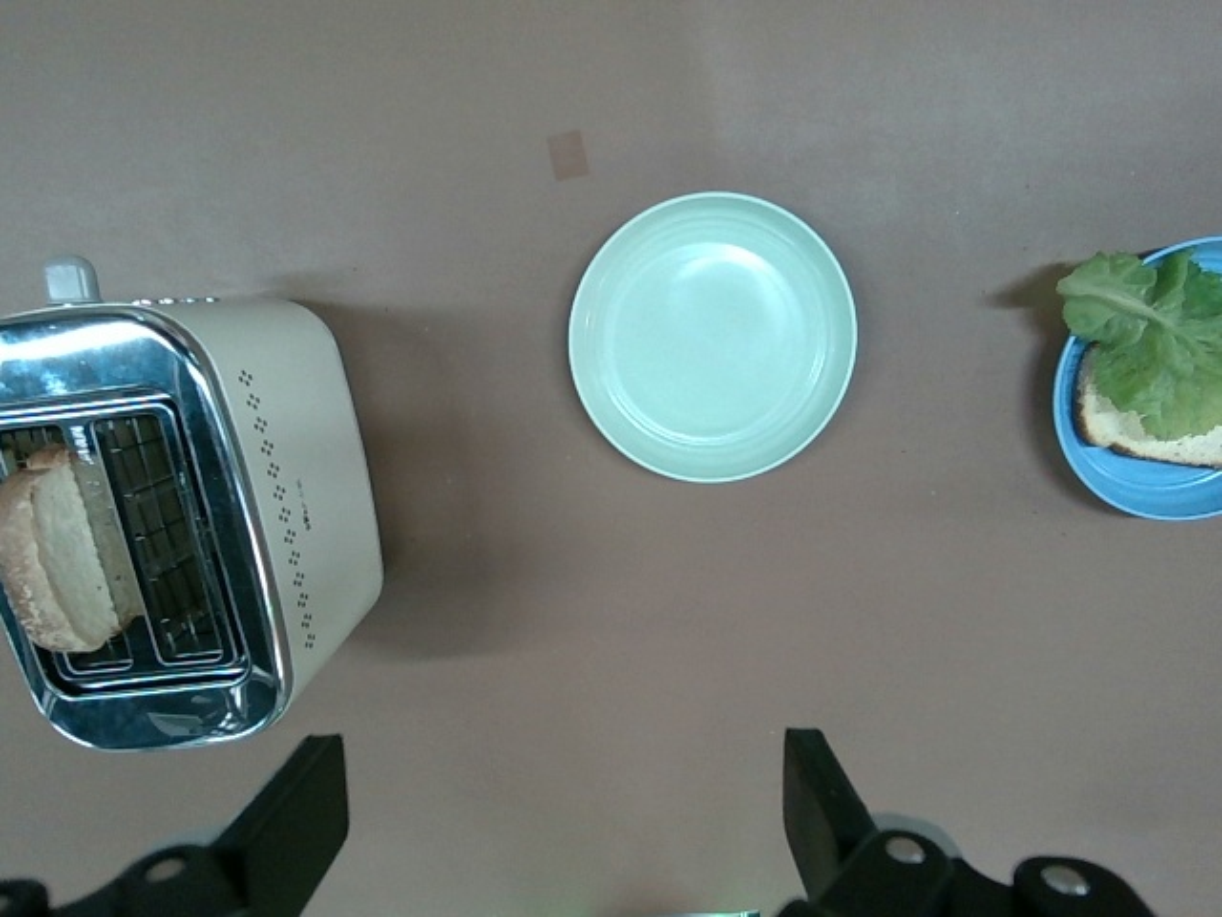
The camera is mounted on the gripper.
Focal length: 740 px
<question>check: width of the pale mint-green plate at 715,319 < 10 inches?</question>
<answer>yes</answer>
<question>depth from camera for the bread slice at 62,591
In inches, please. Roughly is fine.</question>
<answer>From the viewpoint of this photo, the bread slice at 62,591 is 14 inches away.</answer>
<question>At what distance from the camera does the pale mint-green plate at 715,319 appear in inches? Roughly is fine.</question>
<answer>Relative to the camera, the pale mint-green plate at 715,319 sits at a depth of 21 inches.</answer>
